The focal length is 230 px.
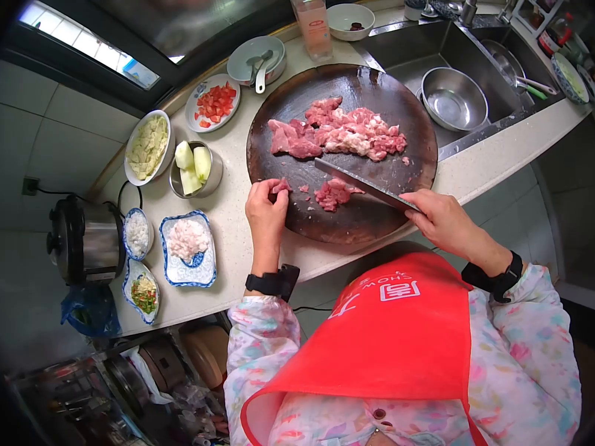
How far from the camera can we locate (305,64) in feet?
1.635

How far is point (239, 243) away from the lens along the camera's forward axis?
1.650 ft

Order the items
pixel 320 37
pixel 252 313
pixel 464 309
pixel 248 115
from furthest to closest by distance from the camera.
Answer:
pixel 248 115
pixel 320 37
pixel 252 313
pixel 464 309

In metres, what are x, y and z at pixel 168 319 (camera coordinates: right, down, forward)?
(-0.405, 0.300, 0.581)

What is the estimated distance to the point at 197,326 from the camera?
113.4cm

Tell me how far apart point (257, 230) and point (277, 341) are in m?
0.182

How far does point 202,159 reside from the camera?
1.575ft

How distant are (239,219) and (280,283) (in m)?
0.210

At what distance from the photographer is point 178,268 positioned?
0.535 meters

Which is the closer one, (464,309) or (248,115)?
(464,309)

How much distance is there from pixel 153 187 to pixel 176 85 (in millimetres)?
313

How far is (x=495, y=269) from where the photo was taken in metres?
0.209

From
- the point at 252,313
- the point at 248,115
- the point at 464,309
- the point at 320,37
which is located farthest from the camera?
the point at 248,115

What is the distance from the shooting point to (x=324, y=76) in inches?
16.64

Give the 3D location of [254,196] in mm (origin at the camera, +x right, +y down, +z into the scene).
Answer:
(-71, -43, 367)

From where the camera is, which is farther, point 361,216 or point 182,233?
point 182,233

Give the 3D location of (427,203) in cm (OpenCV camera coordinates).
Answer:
(16.7, -2.4, 26.0)

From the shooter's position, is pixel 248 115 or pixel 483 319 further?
pixel 248 115

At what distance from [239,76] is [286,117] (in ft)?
0.662

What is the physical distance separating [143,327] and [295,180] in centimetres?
72.8

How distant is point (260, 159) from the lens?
45.0cm

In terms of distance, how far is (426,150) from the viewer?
36.7cm

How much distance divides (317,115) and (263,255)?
0.921 feet
